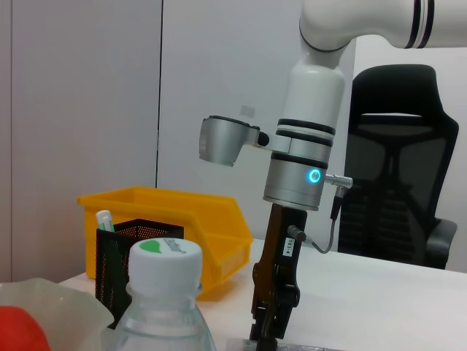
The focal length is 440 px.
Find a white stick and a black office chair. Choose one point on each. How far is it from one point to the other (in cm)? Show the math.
White stick: at (104, 220), depth ≈ 49.2 cm
Black office chair: at (398, 190), depth ≈ 168.3 cm
Gap in the image plane ≈ 77.4 cm
Depth gap = 168.3 - 49.2 = 119.1 cm
Distance = √(gap in the image plane² + depth gap²) = √(77.4² + 119.1²) = 142.0 cm
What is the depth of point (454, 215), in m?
1.69
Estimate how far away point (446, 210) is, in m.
1.68
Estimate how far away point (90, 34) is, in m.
0.72
